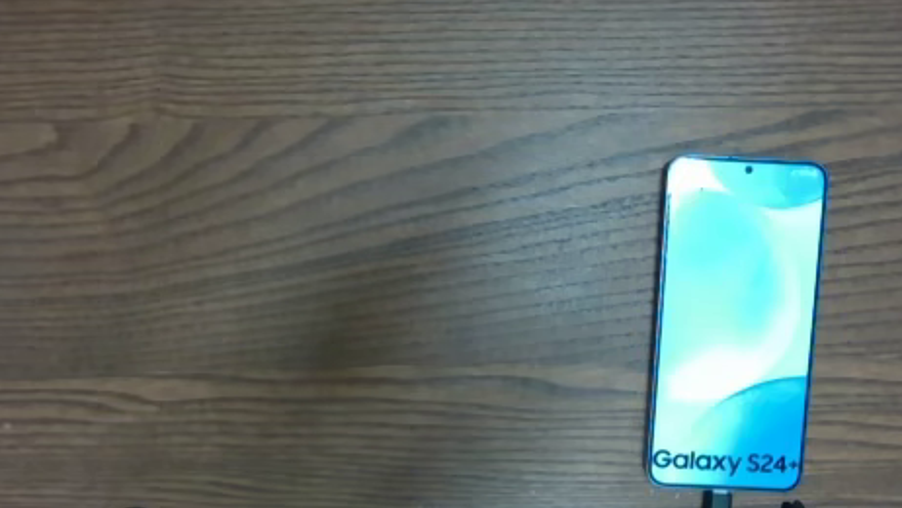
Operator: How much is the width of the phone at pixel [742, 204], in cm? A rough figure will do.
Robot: approx. 7 cm
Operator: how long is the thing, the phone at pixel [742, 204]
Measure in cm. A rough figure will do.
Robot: approx. 16 cm
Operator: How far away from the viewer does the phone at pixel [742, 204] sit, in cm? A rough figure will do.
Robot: approx. 30 cm
